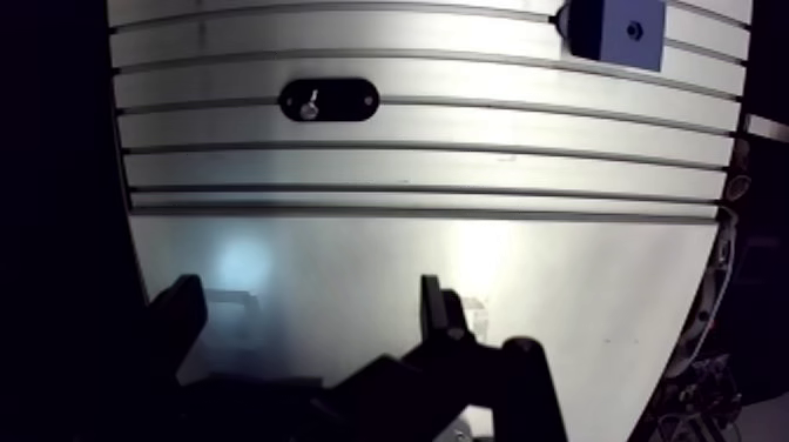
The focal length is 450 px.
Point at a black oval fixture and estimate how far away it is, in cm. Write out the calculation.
Location: (316, 99)
Endpoints: (278, 99), (378, 99)
Apparent size = 378 - 278 = 100 px
Physical size ~ 10.4 cm
Distance = focal length * physical size / apparent size = 450 * 10.4 / 100 = 46.8 cm
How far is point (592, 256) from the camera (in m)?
0.535
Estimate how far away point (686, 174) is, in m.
0.495
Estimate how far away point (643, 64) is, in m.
0.371
